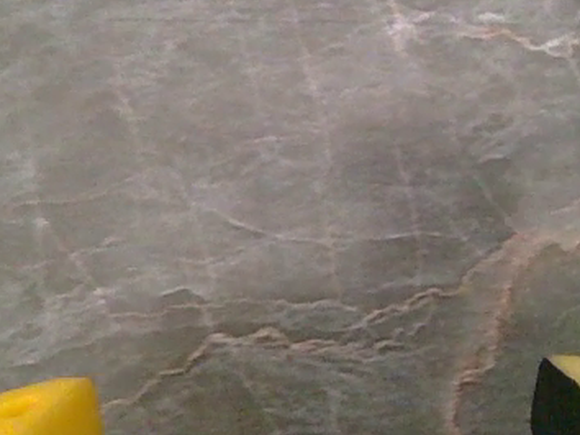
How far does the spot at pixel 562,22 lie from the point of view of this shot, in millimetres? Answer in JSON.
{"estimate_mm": 101}
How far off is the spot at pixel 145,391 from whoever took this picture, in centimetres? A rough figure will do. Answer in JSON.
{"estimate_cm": 12}
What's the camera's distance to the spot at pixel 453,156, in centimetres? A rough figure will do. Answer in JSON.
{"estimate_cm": 11}
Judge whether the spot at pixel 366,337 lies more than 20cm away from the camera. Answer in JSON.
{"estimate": false}
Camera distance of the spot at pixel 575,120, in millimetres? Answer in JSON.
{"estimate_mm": 101}
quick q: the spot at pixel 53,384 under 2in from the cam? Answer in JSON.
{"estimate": false}
